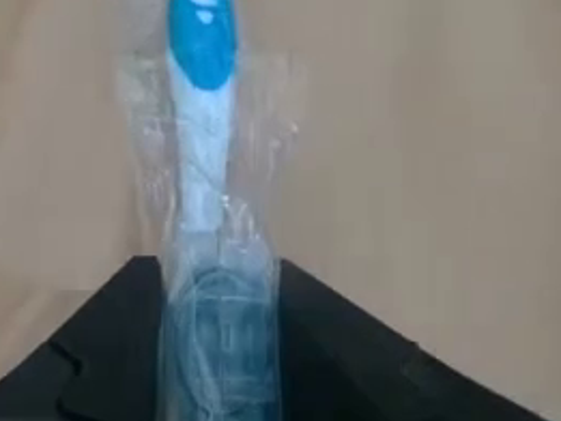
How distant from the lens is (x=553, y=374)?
18.4 cm

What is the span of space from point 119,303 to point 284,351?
0.02 m

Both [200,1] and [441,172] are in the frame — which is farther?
[441,172]

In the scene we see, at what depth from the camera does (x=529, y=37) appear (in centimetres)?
21.6

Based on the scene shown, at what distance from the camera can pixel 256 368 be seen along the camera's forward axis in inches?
3.79

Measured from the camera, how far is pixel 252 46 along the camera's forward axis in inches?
7.87

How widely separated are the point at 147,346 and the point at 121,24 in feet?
0.45

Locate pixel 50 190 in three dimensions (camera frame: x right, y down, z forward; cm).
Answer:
(-6.0, -0.5, 17.5)

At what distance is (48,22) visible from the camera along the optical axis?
19.1cm

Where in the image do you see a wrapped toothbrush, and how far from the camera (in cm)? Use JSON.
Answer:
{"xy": [196, 31], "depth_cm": 12.5}

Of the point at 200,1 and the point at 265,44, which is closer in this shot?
the point at 200,1

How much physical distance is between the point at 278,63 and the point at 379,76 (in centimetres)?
2.9

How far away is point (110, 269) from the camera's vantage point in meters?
0.17

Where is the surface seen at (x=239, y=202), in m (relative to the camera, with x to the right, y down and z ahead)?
(-0.007, -0.001, 0.117)

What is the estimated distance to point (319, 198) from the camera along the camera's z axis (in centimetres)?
18.8

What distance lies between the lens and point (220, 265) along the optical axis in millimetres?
105

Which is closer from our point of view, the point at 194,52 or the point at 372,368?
the point at 372,368
